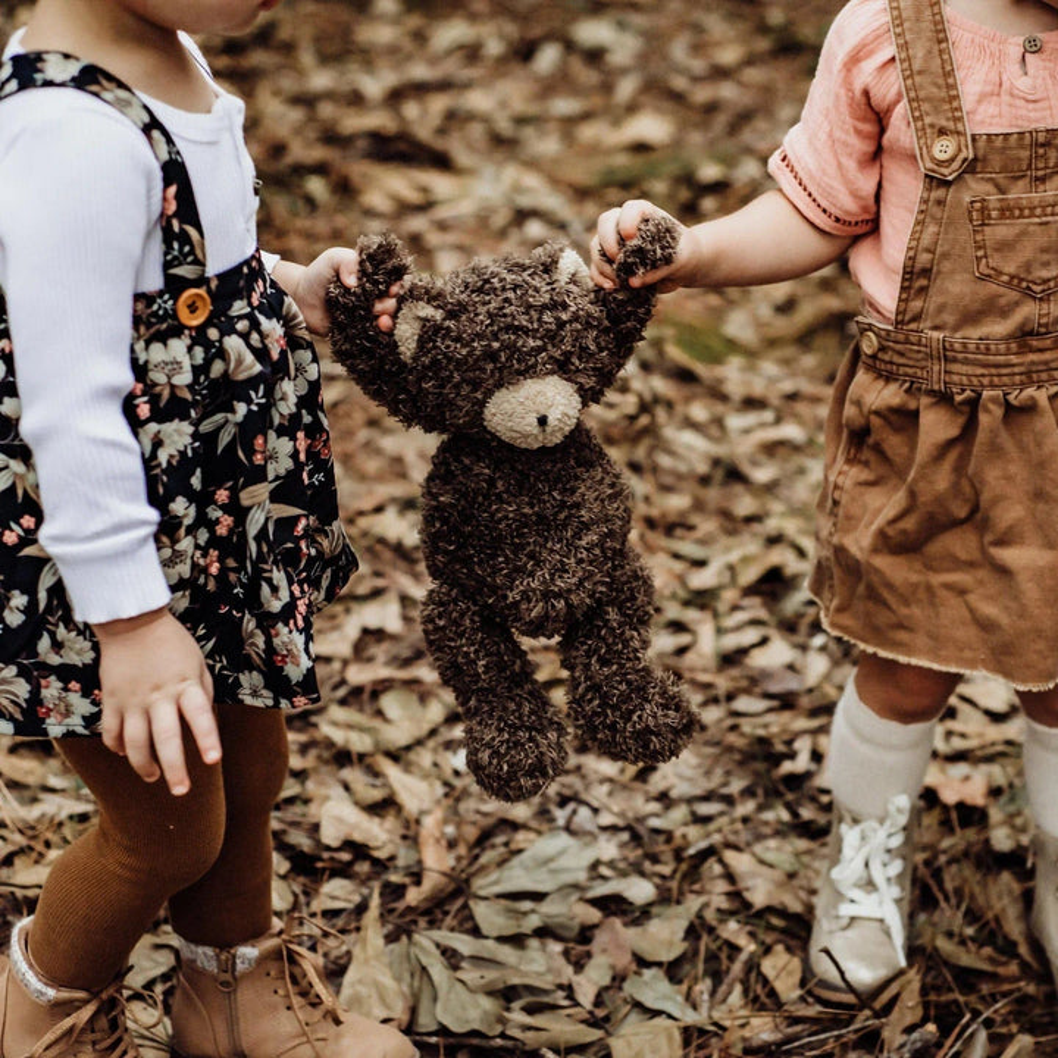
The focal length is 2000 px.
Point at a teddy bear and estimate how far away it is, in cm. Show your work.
Position in the image: (522, 495)
Edge pixels: (478, 262), (562, 769)
Size in the image = sqrt((562 - 478)^2 + (769 - 262)^2) = 514 px
Actual size ≈ 27.5 cm
Distance = focal length * actual size / size in the image = 2000 * 27.5 / 514 = 107.0 cm
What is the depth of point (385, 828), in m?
1.451
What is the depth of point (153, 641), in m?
0.998
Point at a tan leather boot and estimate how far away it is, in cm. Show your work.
Position in the image: (863, 904)
Edge pixels: (842, 1002), (892, 798)
Size in the image = sqrt((892 - 842)^2 + (1002 - 798)^2) = 210 px
Actual size ≈ 13.9 cm
Distance = focal length * actual size / size in the image = 2000 * 13.9 / 210 = 132.4 cm
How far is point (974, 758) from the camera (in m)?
1.523
